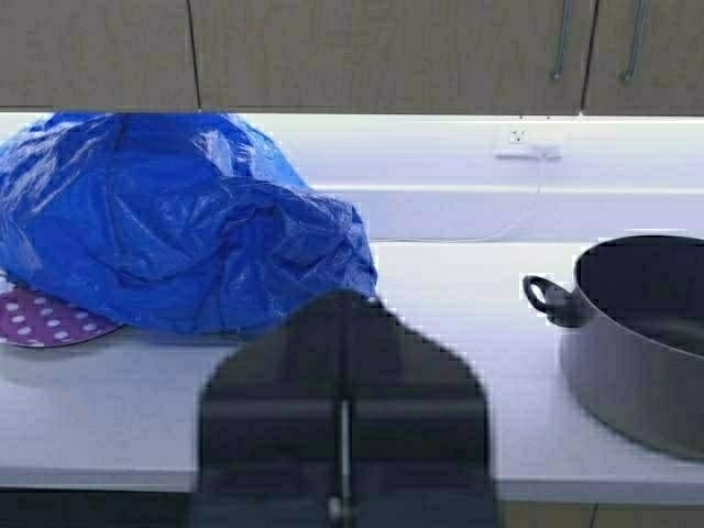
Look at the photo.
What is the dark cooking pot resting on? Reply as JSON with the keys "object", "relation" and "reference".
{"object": "pot", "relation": "on", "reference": "white countertop"}
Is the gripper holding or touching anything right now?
No, nothing
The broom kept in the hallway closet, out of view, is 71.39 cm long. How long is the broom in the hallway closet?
The broom in the hallway closet is 71.39 cm long.
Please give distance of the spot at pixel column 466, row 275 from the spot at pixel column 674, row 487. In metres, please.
0.464
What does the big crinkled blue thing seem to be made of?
Plastic
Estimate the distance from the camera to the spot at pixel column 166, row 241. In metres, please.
0.825
